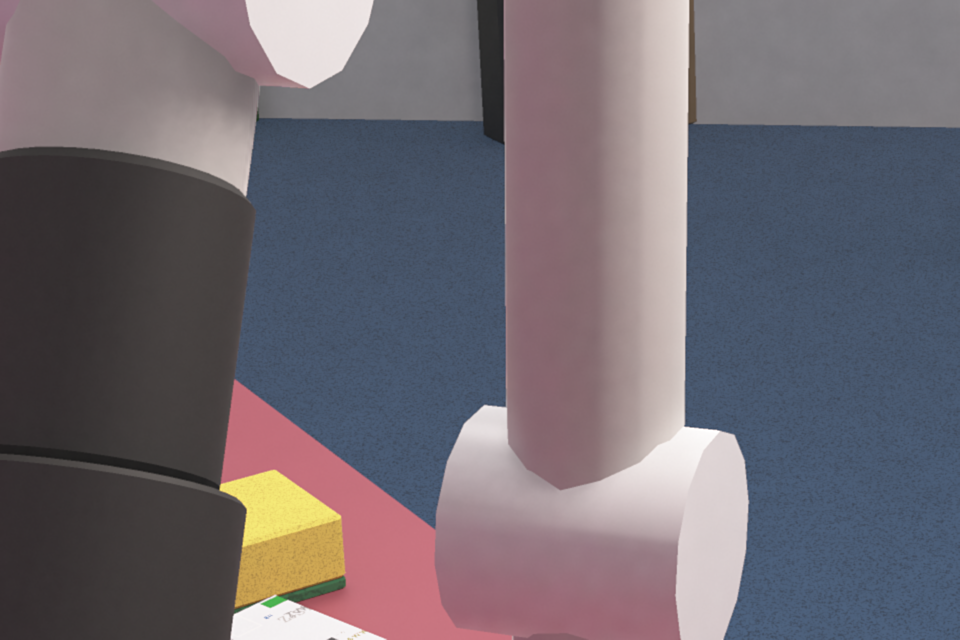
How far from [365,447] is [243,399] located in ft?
4.894

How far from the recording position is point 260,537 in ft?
4.264

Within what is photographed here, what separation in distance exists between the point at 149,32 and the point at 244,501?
0.736m

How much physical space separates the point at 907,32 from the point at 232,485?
115.62 inches

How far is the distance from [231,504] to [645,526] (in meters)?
0.305

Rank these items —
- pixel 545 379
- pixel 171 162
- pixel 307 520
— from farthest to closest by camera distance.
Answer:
pixel 307 520 → pixel 545 379 → pixel 171 162

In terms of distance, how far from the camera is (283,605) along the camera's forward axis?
1.228 m

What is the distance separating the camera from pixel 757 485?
9.560 ft

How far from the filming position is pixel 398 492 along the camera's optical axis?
2945mm

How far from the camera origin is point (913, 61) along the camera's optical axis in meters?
4.151

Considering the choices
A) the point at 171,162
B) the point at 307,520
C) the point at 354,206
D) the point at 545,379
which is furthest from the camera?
the point at 354,206

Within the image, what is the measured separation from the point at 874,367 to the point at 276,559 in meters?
2.007

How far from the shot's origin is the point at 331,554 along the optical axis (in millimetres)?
1322

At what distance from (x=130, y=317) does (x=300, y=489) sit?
749mm

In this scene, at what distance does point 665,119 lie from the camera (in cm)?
89.0

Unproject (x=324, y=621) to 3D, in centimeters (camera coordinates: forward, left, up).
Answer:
(121.1, 7.1, -13.7)

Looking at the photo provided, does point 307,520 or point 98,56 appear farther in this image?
point 307,520

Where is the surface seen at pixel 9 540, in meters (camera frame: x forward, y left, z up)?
(0.588, 0.104, -0.049)

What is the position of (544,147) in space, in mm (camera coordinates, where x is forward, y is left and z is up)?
(888, -22, 58)

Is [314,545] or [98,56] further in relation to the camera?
[314,545]

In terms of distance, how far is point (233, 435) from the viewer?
1531mm

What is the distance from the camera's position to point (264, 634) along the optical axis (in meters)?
1.202
